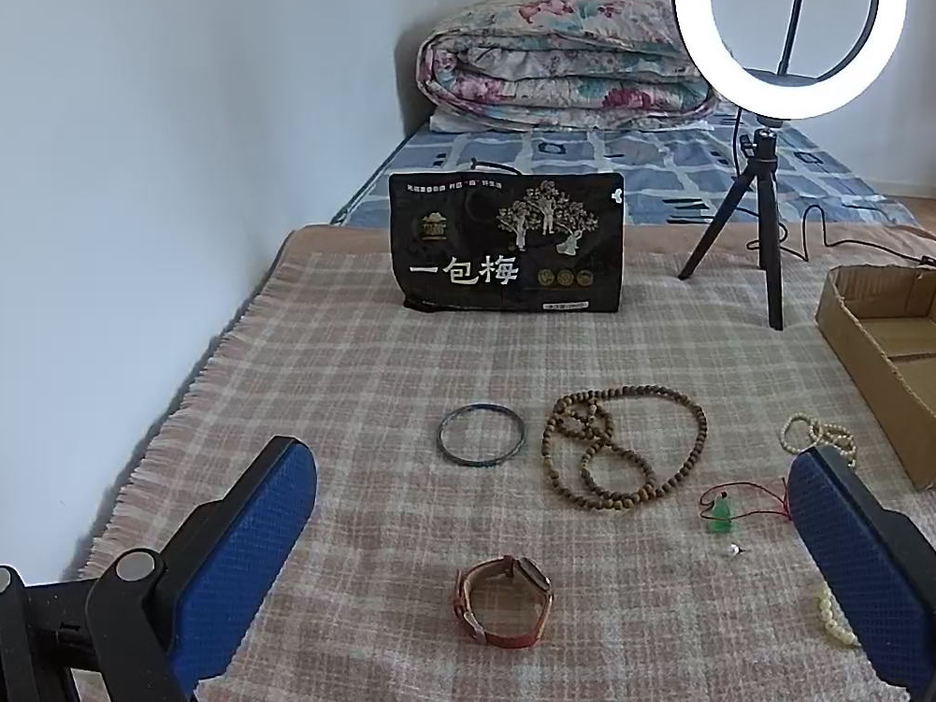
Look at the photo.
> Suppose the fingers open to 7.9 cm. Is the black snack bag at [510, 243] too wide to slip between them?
Yes.
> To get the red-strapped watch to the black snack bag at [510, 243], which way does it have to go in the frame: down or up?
Up.
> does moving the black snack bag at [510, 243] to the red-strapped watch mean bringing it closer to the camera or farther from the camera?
Closer.
